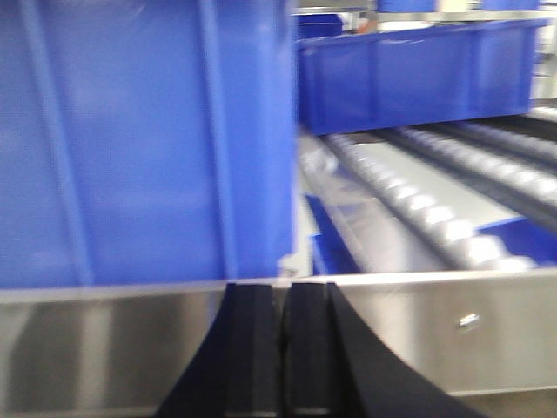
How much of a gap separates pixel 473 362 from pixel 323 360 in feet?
0.550

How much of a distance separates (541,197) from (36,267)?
451 millimetres

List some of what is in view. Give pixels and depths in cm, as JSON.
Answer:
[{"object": "blue bin", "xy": [131, 139], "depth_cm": 19.7}]

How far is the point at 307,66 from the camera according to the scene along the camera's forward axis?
0.762m

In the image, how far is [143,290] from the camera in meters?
0.214

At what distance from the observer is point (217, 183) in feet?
0.679

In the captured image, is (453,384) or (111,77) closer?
(111,77)

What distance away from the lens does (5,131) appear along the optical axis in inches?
7.39

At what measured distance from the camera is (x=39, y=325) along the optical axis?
0.680 ft

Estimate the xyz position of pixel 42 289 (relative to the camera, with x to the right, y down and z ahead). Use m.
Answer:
(-0.119, 0.048, 0.218)

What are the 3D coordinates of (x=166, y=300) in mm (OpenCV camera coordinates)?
(-55, 52, 212)

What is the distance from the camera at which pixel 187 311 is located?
0.701 feet

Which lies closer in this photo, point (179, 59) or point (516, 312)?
point (179, 59)

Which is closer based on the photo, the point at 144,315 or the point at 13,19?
the point at 13,19

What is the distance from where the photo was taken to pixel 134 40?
18.2 cm

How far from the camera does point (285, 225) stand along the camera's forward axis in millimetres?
235

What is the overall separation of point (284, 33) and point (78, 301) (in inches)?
6.45

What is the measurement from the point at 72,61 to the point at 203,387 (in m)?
0.159
